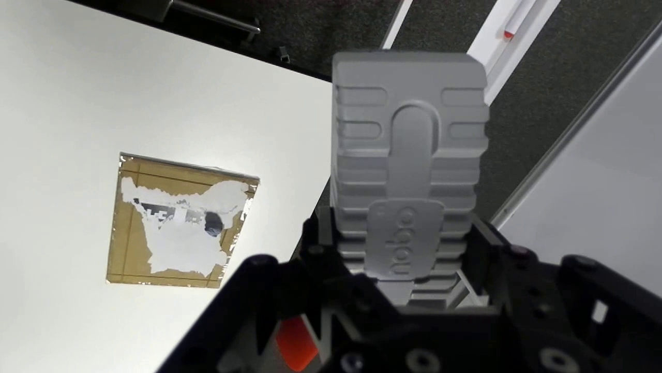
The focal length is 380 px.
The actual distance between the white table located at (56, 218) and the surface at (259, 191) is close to 29.8 cm.
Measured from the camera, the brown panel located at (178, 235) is 63.3 cm away.
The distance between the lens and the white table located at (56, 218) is 56.4 cm.
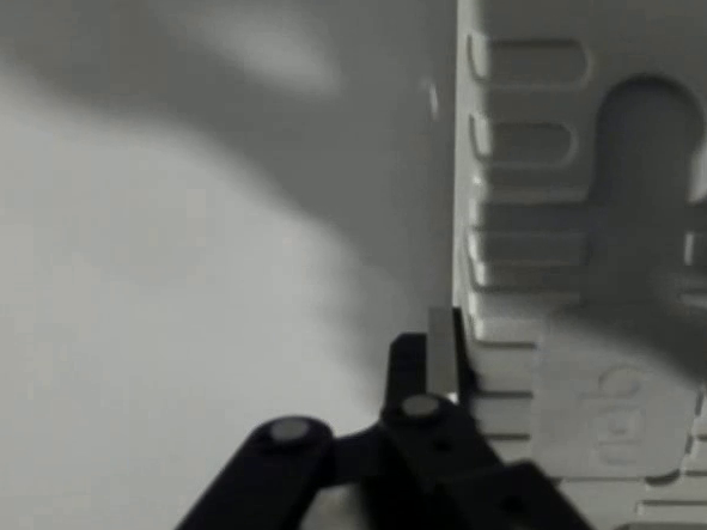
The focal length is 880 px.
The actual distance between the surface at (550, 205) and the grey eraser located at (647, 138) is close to 1.8 cm.
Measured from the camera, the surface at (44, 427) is 23.4 cm away.
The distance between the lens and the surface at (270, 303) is 21.0 cm.
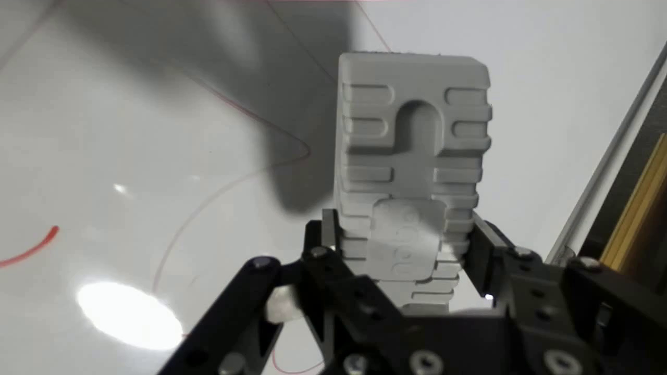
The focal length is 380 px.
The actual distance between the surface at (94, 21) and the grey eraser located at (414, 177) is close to 15.6 cm.
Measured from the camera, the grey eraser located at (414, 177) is 14.4 cm away.
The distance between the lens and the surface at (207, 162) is 22.0 cm.
